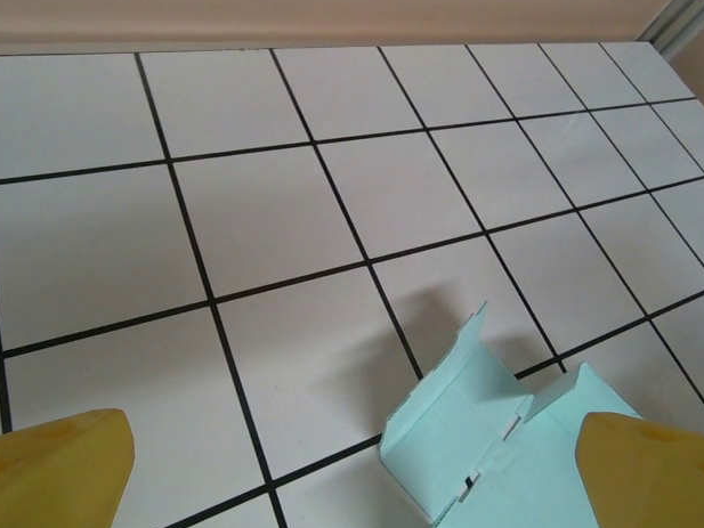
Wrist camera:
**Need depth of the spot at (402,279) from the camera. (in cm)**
around 29.2 centimetres

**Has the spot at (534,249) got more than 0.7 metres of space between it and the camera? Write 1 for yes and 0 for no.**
0

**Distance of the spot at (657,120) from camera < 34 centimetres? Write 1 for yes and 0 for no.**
0

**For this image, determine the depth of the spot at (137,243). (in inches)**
around 9.9 inches

